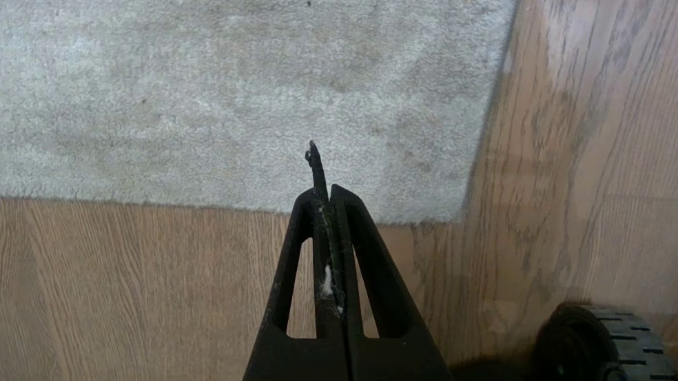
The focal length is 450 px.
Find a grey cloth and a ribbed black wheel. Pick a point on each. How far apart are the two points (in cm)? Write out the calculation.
Grey cloth: at (121, 85), depth ≈ 42.9 cm
Ribbed black wheel: at (593, 335), depth ≈ 45.8 cm
Offset in the image plane ≈ 53.9 cm
Depth offset = 45.8 - 42.9 = 2.9 cm
Straight-line distance = √(offset in the image plane² + depth offset²) = √(53.9² + 2.9²) = 54.0 cm
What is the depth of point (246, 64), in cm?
41.8
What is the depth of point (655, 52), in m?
0.41
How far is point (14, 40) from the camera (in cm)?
41.5
